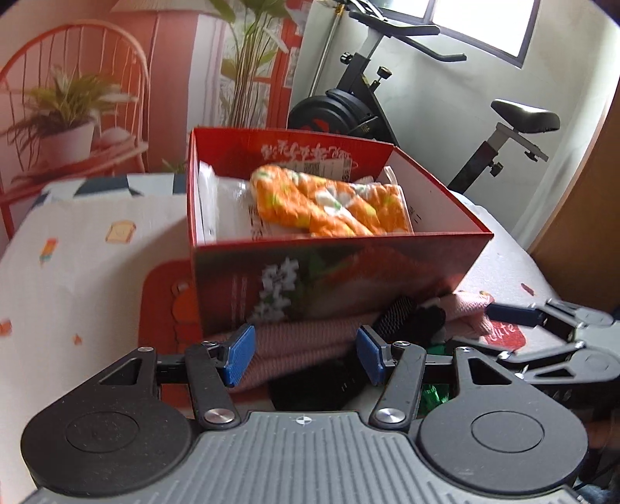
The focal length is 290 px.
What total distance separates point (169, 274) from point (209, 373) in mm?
231

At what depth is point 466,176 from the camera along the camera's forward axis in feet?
2.497

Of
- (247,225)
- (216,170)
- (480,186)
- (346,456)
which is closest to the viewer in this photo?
(346,456)

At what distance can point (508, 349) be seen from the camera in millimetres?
291

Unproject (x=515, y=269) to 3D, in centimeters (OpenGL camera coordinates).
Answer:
(38.4, -1.7, -42.8)

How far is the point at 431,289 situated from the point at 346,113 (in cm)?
83.2

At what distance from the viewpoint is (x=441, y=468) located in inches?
1.57

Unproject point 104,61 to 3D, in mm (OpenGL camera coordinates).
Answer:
(-398, 392, -358)

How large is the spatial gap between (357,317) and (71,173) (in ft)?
2.076

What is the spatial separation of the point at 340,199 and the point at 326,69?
1.093 m

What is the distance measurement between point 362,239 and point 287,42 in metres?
0.753

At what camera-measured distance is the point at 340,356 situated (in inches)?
8.82

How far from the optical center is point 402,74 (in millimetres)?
935

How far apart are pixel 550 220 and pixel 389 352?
60.4 centimetres

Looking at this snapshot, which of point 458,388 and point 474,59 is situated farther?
point 474,59

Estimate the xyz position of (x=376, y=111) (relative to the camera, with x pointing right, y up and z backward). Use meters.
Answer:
(0.240, 0.508, -0.869)

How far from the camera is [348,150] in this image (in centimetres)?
36.3

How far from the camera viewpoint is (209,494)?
0.117 feet

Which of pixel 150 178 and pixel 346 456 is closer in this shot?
pixel 346 456

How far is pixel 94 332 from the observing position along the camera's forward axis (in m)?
0.205

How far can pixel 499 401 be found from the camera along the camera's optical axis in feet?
0.181

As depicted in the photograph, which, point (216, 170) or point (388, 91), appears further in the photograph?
point (388, 91)

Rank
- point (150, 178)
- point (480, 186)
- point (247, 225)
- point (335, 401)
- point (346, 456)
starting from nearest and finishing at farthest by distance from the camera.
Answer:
point (346, 456), point (335, 401), point (247, 225), point (150, 178), point (480, 186)
